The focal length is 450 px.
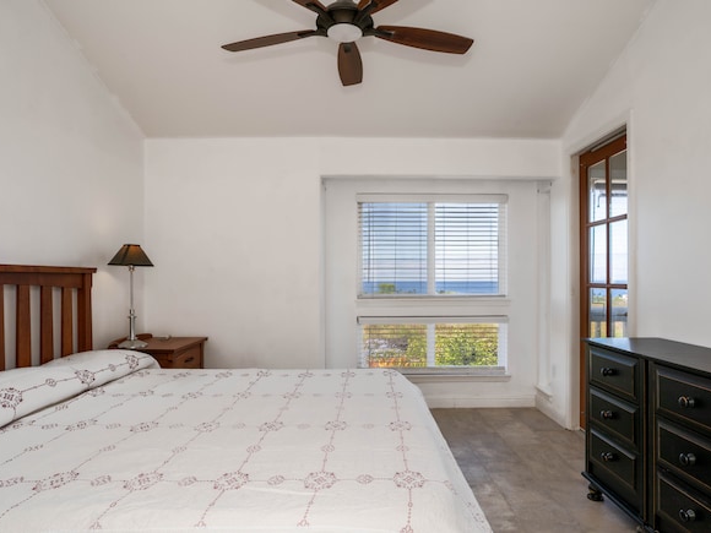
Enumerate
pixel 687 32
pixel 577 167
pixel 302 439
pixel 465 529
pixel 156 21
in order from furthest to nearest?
pixel 577 167 > pixel 156 21 > pixel 687 32 > pixel 302 439 > pixel 465 529

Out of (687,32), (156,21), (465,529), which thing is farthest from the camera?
(156,21)

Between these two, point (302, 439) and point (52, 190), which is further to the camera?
point (52, 190)

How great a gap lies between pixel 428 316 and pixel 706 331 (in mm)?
2237

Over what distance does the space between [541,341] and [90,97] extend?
406 centimetres

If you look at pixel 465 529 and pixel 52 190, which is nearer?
pixel 465 529

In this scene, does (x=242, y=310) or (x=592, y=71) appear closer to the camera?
(x=592, y=71)

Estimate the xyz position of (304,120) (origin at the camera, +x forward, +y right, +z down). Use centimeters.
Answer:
(353, -40, -114)

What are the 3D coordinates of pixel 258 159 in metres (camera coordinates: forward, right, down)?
(3.75, -0.81, -0.89)

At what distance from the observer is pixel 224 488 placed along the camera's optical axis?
1.17 metres

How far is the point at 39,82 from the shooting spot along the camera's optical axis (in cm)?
258

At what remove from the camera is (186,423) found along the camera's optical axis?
1.68 metres

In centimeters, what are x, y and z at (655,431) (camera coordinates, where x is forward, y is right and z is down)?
(190, 126, 70)

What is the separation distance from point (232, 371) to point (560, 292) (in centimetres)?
264

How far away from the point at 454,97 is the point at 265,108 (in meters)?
1.40

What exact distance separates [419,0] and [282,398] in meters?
2.28

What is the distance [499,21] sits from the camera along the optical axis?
2719 mm

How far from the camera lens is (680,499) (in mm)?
1760

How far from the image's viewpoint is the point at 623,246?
294cm

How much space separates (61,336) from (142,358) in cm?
54

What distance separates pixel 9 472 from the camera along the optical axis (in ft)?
4.15

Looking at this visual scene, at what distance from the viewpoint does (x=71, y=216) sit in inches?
111

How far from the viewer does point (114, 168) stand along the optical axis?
3296mm
